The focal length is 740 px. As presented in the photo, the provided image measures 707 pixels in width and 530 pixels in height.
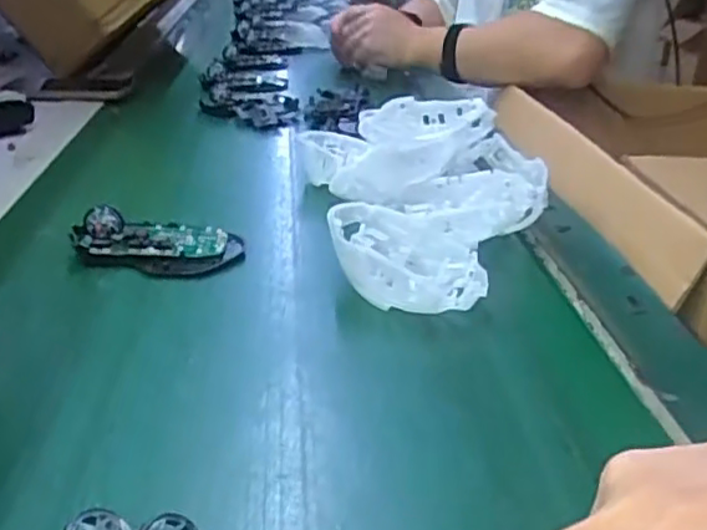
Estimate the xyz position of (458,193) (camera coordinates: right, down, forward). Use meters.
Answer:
(0.083, -0.057, 0.584)

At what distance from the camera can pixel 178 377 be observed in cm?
39.4

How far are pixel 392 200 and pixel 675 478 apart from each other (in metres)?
0.387

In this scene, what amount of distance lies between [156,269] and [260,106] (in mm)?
416

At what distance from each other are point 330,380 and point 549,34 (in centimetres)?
69.0

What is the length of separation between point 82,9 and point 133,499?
91.8cm

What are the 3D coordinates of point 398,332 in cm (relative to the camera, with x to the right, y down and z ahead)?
(2.7, 4.0, 44.4)

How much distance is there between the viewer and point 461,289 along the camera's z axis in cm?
46.7

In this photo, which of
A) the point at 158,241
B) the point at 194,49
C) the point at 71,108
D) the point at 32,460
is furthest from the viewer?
the point at 194,49

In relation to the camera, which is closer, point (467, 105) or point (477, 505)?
point (477, 505)

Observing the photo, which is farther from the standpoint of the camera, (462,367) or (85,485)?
(462,367)

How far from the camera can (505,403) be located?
1.285 feet

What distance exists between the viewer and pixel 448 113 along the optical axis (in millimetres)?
633

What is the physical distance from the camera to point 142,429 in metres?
0.354

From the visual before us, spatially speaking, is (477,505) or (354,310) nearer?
(477,505)

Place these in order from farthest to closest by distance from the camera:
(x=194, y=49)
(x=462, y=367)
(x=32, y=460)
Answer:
(x=194, y=49)
(x=462, y=367)
(x=32, y=460)

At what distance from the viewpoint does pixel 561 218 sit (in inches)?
24.03

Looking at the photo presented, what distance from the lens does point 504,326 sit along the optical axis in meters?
0.454

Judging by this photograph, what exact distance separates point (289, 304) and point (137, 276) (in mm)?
109

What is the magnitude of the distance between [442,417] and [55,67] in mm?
1003

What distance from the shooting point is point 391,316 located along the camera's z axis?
0.456 m

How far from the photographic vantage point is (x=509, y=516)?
0.318 meters

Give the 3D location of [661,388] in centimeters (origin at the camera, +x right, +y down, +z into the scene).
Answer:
(16.2, 6.5, 39.8)
